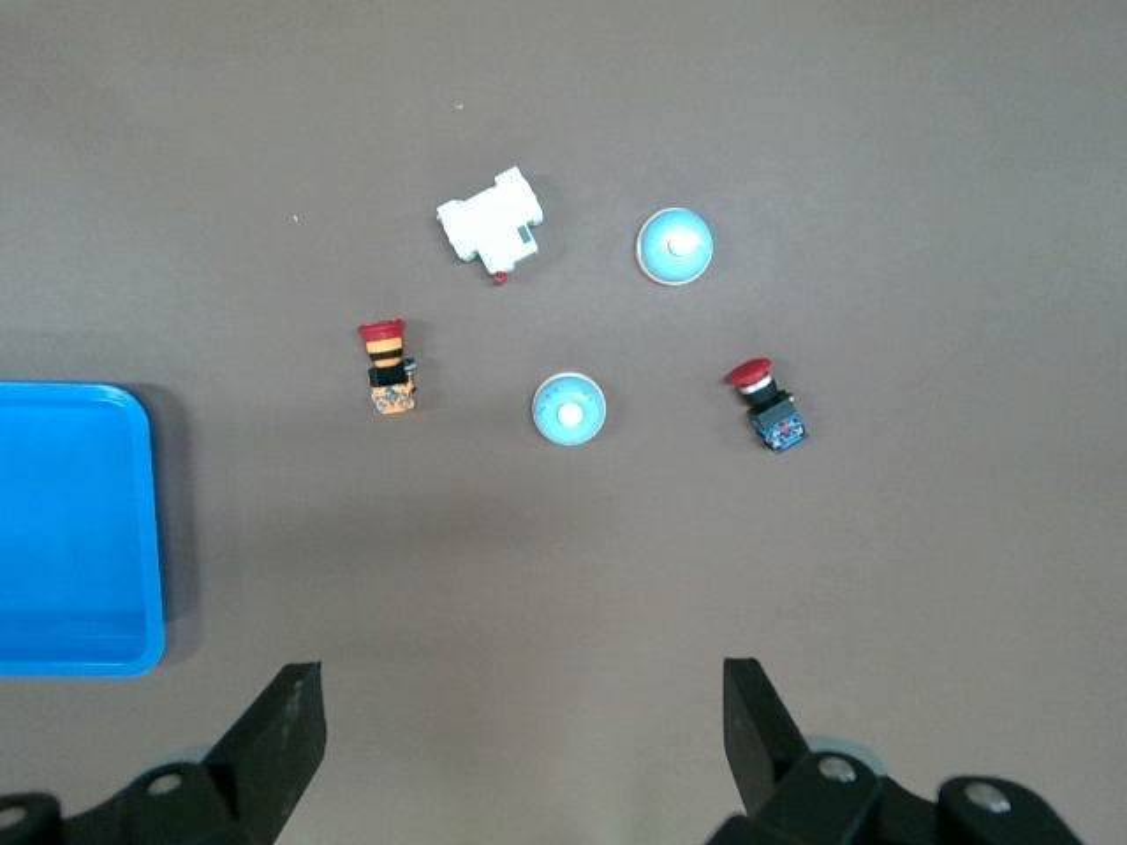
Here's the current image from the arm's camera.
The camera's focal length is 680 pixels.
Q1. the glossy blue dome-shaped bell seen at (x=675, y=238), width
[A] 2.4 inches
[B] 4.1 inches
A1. A

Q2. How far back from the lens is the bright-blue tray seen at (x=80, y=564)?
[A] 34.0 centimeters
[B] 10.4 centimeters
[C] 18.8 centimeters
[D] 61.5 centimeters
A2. D

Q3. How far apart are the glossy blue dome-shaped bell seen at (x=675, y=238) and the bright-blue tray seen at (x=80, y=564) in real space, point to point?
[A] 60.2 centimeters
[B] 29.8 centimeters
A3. A

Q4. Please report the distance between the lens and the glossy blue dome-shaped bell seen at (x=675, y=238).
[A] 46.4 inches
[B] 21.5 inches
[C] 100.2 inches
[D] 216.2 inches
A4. B

